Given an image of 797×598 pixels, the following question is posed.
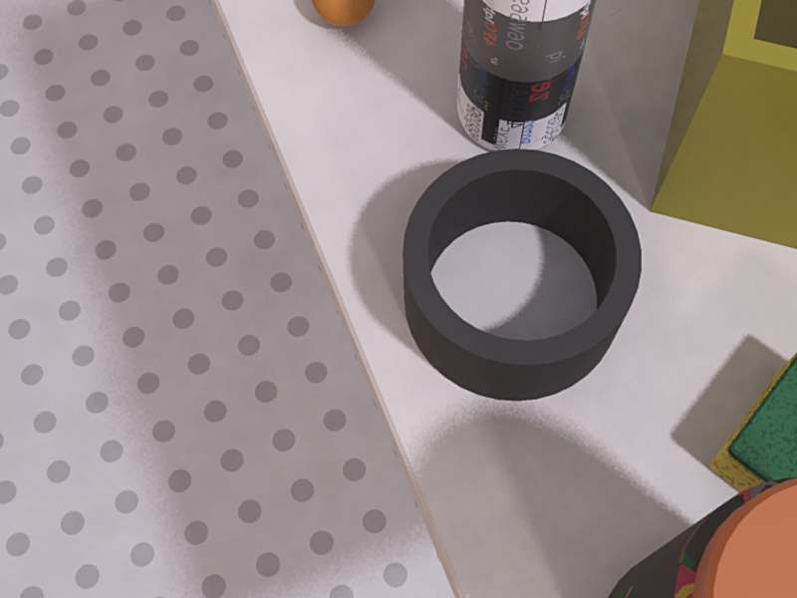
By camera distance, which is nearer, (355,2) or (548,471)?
(548,471)

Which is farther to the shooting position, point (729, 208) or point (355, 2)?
point (355, 2)

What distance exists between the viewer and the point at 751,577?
0.256m

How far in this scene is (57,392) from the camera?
1104 mm

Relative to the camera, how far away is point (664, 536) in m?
0.409

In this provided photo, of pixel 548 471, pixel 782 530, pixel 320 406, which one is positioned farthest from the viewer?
pixel 320 406

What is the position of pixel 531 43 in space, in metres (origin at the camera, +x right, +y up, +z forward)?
(0.052, 0.100, 0.396)

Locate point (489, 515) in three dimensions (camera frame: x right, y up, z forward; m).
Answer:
(0.037, -0.089, 0.414)

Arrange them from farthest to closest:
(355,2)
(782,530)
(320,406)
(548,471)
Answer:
(320,406) → (355,2) → (548,471) → (782,530)

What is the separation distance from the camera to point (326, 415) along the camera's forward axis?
1.089 metres

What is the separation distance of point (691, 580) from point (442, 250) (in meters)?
0.218

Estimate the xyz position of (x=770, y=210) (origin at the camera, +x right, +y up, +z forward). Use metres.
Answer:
(0.161, 0.038, 0.436)

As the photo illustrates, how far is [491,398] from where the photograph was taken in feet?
1.419

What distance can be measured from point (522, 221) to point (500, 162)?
0.049 m

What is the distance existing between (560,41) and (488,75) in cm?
3.8

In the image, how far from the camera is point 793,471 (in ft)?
1.266

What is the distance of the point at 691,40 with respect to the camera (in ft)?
1.617

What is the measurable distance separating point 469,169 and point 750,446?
0.157 meters

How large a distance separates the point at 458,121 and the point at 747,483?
0.212 meters

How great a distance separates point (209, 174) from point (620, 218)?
0.862m

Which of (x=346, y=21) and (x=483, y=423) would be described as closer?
(x=483, y=423)

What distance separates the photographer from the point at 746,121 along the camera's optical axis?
385mm

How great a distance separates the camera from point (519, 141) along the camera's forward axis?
46.3 cm
